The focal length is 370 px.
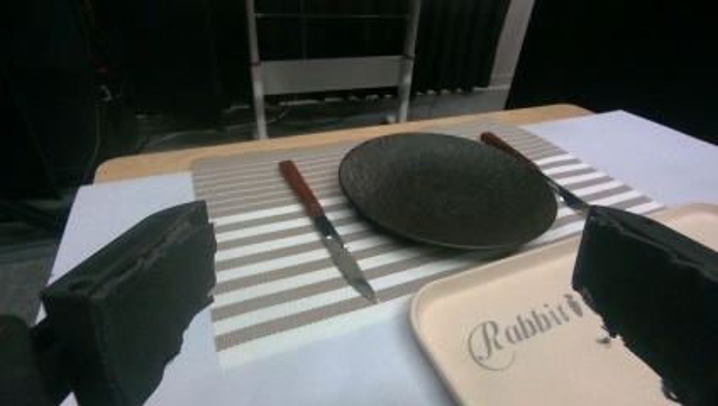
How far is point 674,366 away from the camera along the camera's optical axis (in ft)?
0.218

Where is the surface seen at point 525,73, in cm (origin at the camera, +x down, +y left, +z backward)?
(-55.2, -71.7, -155.6)

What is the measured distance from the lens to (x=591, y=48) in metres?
1.310

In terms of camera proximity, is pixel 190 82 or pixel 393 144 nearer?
pixel 393 144

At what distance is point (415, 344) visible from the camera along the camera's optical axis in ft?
0.768

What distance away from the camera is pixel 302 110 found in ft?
7.194

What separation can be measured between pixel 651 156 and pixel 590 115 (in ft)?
0.470

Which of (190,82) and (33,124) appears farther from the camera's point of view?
(190,82)

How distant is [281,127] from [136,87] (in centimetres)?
70.7

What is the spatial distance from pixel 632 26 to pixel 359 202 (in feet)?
4.288

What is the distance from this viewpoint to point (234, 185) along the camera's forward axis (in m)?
0.373

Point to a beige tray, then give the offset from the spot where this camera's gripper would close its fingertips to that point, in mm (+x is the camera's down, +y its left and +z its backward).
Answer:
(508, 337), offset (81, -88, -126)

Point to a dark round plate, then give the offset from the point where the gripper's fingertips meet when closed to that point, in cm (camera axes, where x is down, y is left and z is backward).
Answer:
(446,186), offset (-2.3, -8.1, -26.6)

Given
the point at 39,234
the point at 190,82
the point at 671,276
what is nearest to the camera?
the point at 671,276

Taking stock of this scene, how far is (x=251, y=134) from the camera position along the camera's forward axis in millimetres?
1908

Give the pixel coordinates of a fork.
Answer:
[503,148]

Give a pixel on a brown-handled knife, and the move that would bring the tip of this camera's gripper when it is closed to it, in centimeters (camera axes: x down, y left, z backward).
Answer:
[325,227], offset (1.5, 3.8, -20.4)

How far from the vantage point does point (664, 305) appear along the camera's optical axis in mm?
67

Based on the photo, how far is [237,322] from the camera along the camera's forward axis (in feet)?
0.787

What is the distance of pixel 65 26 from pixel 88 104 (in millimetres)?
231

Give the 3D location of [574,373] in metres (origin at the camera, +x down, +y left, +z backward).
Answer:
(0.103, -0.132, -0.221)
